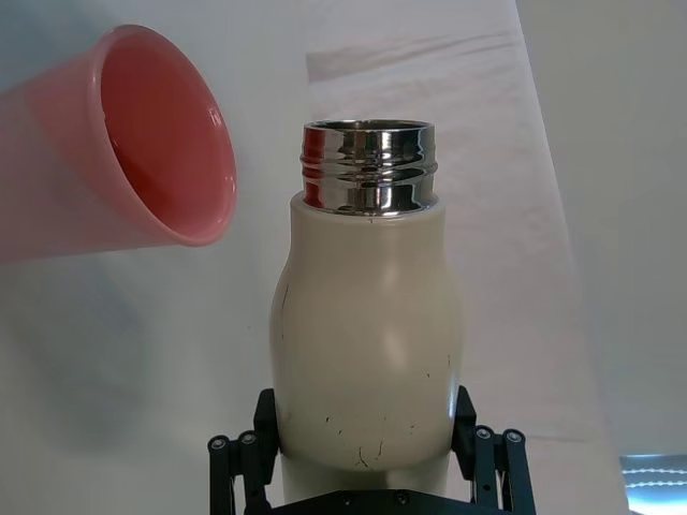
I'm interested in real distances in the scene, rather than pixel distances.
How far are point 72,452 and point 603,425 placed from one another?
1.739ft

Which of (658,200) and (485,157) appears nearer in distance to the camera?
(485,157)

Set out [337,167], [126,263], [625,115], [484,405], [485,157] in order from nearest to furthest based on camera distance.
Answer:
1. [337,167]
2. [126,263]
3. [484,405]
4. [485,157]
5. [625,115]

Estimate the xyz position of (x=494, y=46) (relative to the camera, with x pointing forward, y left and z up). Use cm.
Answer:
(59.5, -20.9, 30.9)

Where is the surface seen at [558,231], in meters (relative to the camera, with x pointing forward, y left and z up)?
(0.539, -0.271, 0.042)

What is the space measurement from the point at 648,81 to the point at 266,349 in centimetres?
68.8

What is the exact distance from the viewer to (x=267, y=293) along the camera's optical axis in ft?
1.206

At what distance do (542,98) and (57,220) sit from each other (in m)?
0.729

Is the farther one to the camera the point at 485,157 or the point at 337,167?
the point at 485,157

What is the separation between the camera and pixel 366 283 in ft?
0.398

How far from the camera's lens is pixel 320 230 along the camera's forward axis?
121mm

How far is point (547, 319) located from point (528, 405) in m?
0.107

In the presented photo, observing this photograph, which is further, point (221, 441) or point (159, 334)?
point (159, 334)

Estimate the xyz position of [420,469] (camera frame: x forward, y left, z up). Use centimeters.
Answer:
(14.6, -2.5, -7.1)

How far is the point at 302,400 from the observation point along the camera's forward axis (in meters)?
0.139

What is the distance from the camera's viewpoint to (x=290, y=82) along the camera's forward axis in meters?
0.529

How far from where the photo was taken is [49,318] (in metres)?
0.170

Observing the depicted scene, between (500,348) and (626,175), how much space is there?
1.283ft

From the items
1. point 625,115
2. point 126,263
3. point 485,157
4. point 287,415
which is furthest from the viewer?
point 625,115

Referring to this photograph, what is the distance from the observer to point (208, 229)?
146 millimetres

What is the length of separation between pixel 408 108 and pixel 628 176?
382mm

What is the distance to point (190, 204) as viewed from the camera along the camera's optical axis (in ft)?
0.522

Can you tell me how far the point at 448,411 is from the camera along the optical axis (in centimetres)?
14.6
